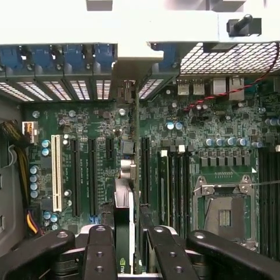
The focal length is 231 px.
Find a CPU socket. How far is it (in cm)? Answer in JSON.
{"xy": [225, 212], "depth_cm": 27.4}
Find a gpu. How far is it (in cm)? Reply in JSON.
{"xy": [123, 205], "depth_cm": 13.4}
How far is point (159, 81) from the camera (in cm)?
18.4
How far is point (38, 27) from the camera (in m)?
0.12
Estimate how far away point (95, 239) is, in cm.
9.7
